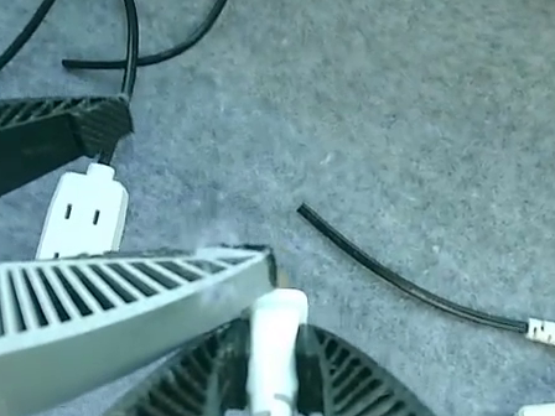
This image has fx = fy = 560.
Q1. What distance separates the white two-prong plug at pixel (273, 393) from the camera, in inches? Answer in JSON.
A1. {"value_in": 4.5}

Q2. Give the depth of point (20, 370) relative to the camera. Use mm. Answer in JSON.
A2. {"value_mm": 87}

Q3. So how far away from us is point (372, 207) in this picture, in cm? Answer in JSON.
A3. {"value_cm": 27.6}

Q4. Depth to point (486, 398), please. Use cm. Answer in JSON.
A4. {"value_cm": 25.4}

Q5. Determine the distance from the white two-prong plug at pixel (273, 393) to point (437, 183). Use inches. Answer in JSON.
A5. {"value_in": 7.7}

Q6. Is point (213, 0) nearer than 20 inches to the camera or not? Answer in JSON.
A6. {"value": true}

